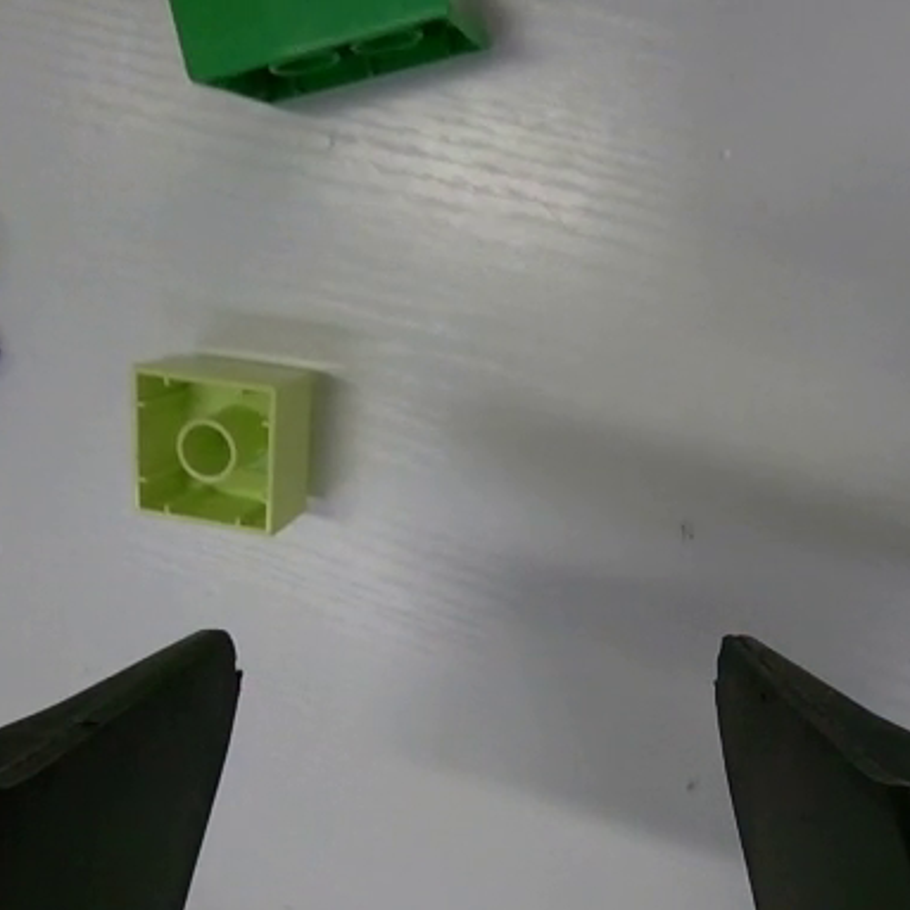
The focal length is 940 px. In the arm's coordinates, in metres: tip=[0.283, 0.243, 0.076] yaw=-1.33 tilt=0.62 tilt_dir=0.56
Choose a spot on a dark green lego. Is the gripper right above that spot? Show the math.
Dark green lego: pixel (324, 24)
Going straight down, the gripper lands at: (542, 548)
Gap right in the picture ≈ -0.030 m
Gap up in the picture ≈ 0.098 m
Picture right, in the arm's axes = (cos(yaw), sin(yaw)) = (cos(-1.33), sin(-1.33)) = (0.238, -0.971)
Picture up, in the arm's axes = (-sin(yaw), cos(yaw)) = (0.971, 0.238)
Move = gap right × picture right + gap up × picture up = -0.030 × (0.238, -0.971) + 0.098 × (0.971, 0.238) = (0.088, 0.052) m
Target = tip + move = (0.283, 0.243) + (0.088, 0.052) = (0.371, 0.295) m
Length of the move = √(0.088² + 0.052²) = 0.102 m
Lined up (within 0.02 m)? 0.102 ≥ 0.02, so no
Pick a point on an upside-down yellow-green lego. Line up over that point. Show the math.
Upside-down yellow-green lego: pixel (224, 443)
Going straight down, the gripper lands at: (542, 548)
Gap right in the picture ≈ -0.065 m
Gap up in the picture ≈ 0.024 m
Picture right, in the arm's axes = (cos(yaw), sin(yaw)) = (cos(-1.33), sin(-1.33)) = (0.238, -0.971)
Picture up, in the arm's axes = (-sin(yaw), cos(yaw)) = (0.971, 0.238)
Move = gap right × picture right + gap up × picture up = -0.065 × (0.238, -0.971) + 0.024 × (0.971, 0.238) = (0.008, 0.069) m
Target = tip + move = (0.283, 0.243) + (0.008, 0.069) = (0.291, 0.312) m
Length of the move = √(0.008² + 0.069²) = 0.069 m
Lined up to begin with (within 0.02 m)? 0.069 ≥ 0.02, so no
